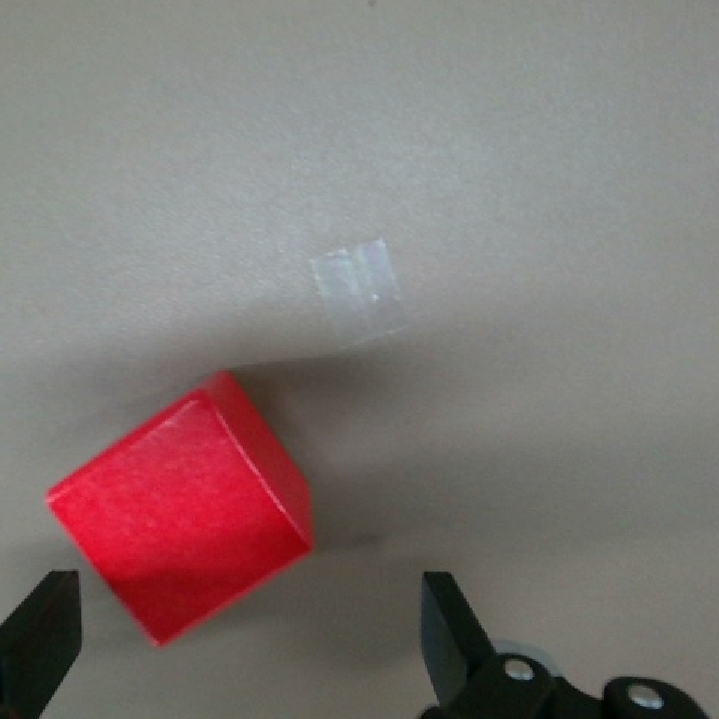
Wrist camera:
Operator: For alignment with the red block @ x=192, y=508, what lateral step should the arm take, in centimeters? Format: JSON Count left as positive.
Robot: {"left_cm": 1.3}
